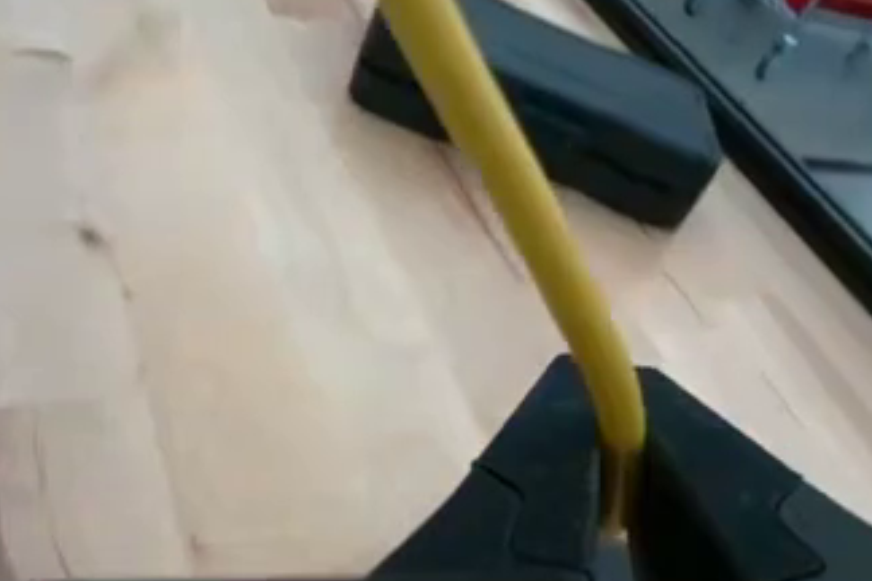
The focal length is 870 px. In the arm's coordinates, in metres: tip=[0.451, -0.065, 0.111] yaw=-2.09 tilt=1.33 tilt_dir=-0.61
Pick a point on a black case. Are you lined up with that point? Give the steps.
Black case: pixel (617, 125)
Spot straight below the gripper: below the picture
Error right in the picture ≈ 0.053 m
Error up in the picture ≈ 0.242 m
Picture right, in the arm's axes = (cos(yaw), sin(yaw)) = (cos(-2.09), sin(-2.09)) = (-0.496, -0.868)
Picture up, in the arm's axes = (-sin(yaw), cos(yaw)) = (0.868, -0.496)
Move = error right · picture right + error up · picture up = 0.053 · (-0.496, -0.868) + 0.242 · (0.868, -0.496) = (0.184, -0.166) m
Goal = tip + move = (0.451, -0.065) + (0.184, -0.166) = (0.635, -0.231) m
Distance to move = √(0.184² + (-0.166)²) = 0.248 m
Lined up (within 0.02 m)? 0.248 ≥ 0.02, so no
